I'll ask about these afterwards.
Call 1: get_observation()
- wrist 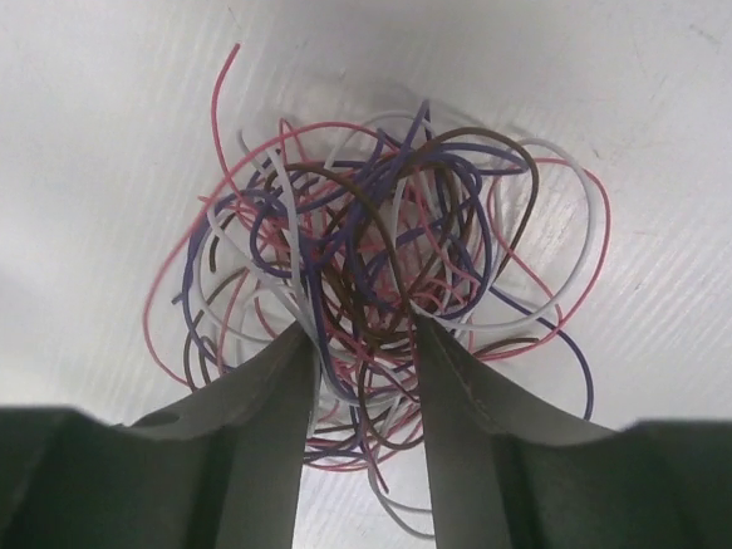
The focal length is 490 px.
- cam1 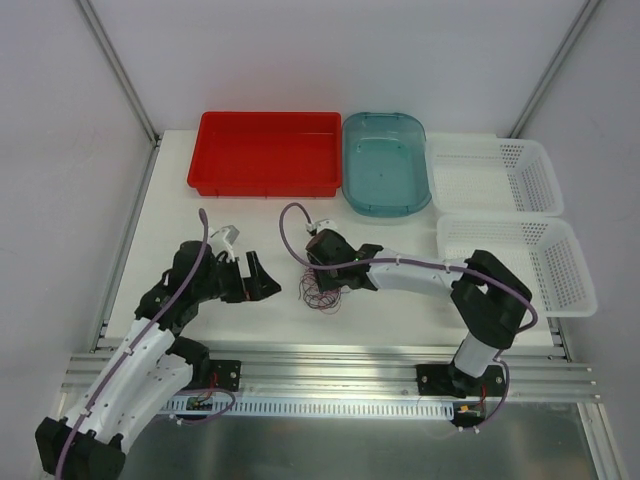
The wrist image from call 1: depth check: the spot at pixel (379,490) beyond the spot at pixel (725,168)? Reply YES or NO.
YES

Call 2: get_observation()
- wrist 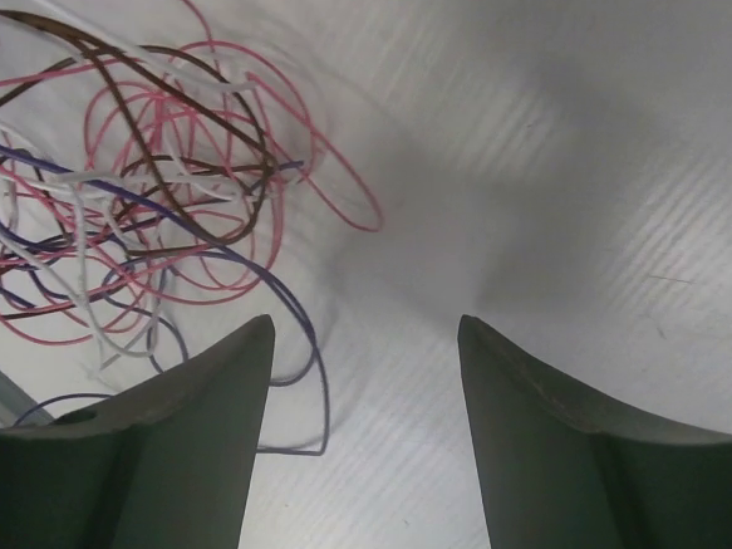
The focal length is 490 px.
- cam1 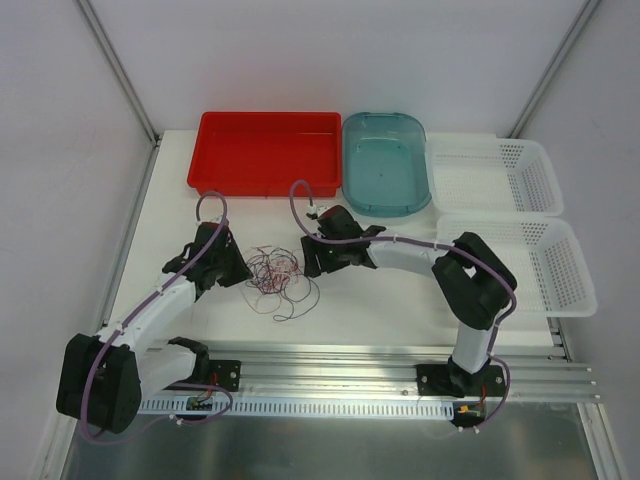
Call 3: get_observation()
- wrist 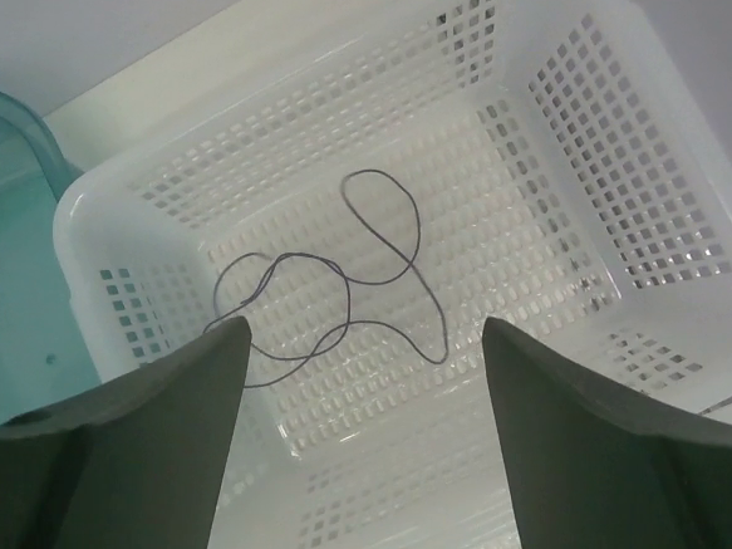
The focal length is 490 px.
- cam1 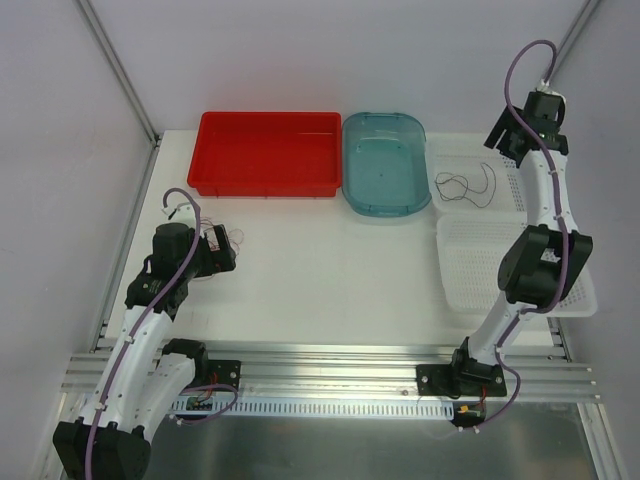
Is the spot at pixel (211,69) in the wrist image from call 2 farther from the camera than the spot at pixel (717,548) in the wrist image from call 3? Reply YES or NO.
YES

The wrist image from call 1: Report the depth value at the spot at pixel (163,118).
16.9 centimetres

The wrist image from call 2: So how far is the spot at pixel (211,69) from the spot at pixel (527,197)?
11.3 centimetres

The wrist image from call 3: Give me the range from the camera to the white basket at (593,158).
33.6 centimetres

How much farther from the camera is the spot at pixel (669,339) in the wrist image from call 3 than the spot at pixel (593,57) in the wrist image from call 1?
13.6 centimetres

